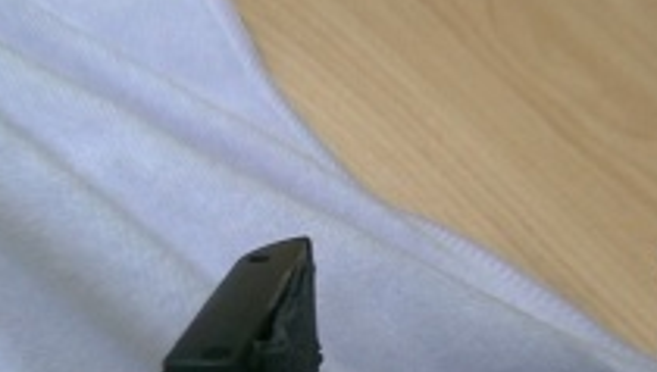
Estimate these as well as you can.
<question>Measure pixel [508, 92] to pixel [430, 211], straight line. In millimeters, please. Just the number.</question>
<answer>54</answer>
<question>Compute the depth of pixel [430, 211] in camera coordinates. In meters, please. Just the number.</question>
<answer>0.185</answer>
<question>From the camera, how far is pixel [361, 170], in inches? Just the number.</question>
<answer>7.6</answer>
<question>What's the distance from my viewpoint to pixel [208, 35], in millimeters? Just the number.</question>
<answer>216</answer>
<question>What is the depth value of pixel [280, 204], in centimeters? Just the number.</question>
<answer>17.4</answer>
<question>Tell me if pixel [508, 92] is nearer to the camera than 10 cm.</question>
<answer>No.</answer>
